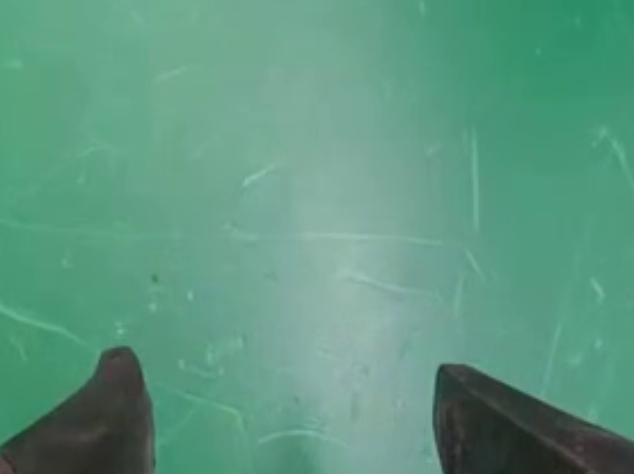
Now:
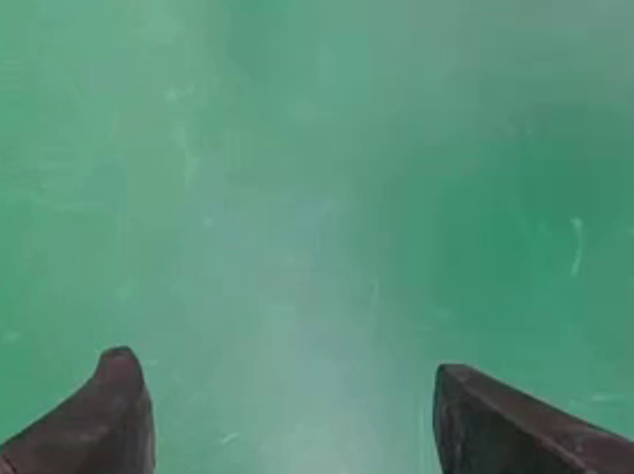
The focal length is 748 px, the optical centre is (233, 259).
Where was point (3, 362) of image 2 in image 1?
[7, 100]
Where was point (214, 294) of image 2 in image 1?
[240, 22]
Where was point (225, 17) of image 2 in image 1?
out of view
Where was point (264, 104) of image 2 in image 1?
out of view
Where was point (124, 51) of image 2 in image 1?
out of view
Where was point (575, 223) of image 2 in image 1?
out of view
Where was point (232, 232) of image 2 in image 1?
out of view
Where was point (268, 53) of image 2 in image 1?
out of view
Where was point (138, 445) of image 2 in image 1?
on the gripper
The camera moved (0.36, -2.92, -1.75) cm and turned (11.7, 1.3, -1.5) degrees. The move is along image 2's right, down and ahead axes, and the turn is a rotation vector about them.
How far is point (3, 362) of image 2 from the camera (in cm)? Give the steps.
Same point in image 1: (7, 100)
Lens distortion: small
Corrected for the turn = (7, 100) rotated by (-11.7, -1.3, 1.5) degrees = (-4, 249)
Parallax in y = 249 - 362 = -113 px
Pixels from centre = 249 - 259 = -10 px
Depth = (focal length × move down - pixels from centre × move ahead) / parallax = (748 × (-2.92) - (-10) × (-1.75)) / (-113) = (-2184.16 - 17.5) / (-113) = -2201.66 / (-113) = 19.5 cm
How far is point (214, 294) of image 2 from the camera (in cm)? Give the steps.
Same point in image 1: (240, 22)
Lens distortion: small
Corrected for the turn = (240, 22) rotated by (-11.7, -1.3, 1.5) degrees = (227, 182)
Parallax in y = 182 - 294 = -112 px
Pixels from centre = 182 - 259 = -77 px
Depth = (focal length × move down - pixels from centre × move ahead) / parallax = (748 × (-2.92) - (-77) × (-1.75)) / (-112) = (-2184.16 - 134.75) / (-112) = -2318.91 / (-112) = 20.7 cm
